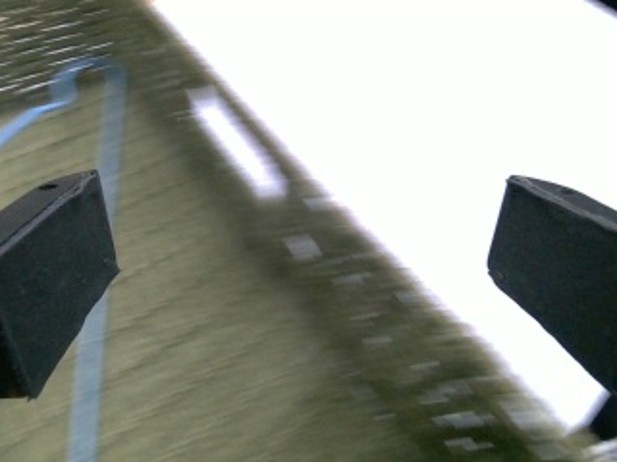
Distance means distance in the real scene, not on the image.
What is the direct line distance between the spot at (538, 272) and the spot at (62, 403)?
Approximately 22.2 cm
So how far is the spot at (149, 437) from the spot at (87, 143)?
Approximately 20.9 cm
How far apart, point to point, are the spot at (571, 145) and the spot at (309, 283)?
Approximately 31.9 cm
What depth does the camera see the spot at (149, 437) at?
Approximately 20.4 cm
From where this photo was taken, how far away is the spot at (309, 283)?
Approximately 25.5 cm
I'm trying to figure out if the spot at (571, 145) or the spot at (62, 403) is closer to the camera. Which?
The spot at (62, 403)
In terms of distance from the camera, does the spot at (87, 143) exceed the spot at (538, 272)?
Yes
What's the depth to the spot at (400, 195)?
Approximately 33.6 cm
